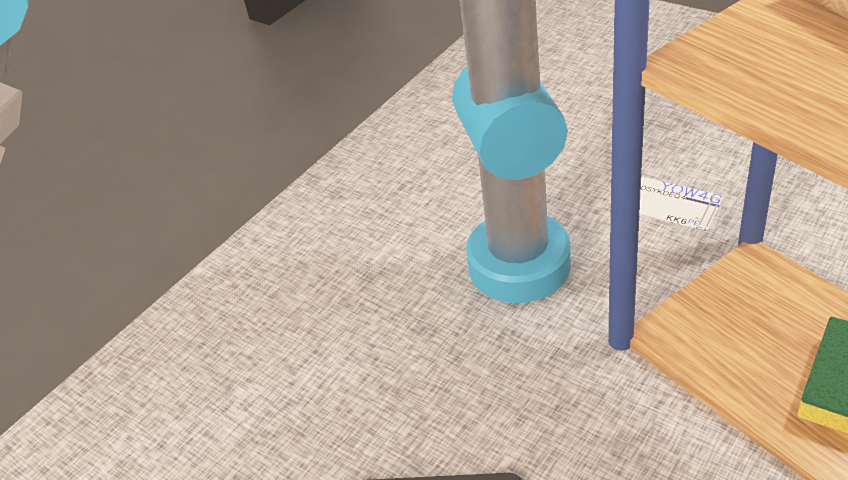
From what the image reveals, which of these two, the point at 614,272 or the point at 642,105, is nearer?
the point at 642,105

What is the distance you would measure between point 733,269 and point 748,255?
0.023 m

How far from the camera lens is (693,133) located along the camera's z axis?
3.239 ft

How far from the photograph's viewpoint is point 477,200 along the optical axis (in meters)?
0.951

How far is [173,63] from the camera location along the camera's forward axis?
2483mm

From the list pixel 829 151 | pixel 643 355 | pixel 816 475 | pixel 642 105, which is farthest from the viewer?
pixel 643 355

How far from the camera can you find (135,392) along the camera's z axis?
0.820m

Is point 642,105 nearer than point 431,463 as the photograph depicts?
Yes

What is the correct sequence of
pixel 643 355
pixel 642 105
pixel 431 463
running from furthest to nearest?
pixel 643 355 → pixel 431 463 → pixel 642 105

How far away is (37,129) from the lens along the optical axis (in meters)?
2.328

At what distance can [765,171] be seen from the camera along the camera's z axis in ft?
2.576

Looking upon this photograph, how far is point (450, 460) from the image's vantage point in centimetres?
72.8

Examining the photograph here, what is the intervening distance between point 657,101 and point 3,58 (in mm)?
698

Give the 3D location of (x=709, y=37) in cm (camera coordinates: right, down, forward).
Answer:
(19.2, -13.6, 61.8)

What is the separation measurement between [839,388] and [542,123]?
11.78 inches

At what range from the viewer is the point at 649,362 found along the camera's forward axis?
77.3 cm

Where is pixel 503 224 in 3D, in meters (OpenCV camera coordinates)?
(0.069, -0.013, 0.799)

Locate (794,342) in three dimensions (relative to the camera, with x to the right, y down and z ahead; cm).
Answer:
(30.5, 8.4, 75.7)

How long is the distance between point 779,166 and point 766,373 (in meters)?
0.279

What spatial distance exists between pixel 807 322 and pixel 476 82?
345 mm

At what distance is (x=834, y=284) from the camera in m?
0.810

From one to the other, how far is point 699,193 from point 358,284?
35.0 cm
